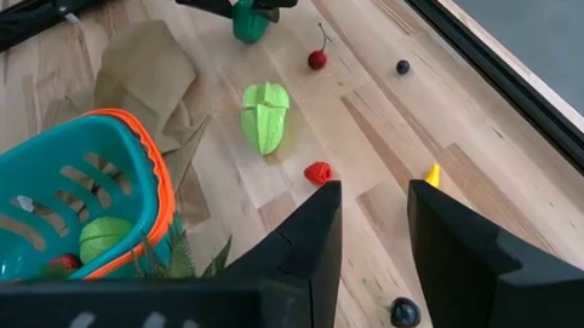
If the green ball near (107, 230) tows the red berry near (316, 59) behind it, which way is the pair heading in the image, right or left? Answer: Left
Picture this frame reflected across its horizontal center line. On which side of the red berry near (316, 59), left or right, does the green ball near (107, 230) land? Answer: Left
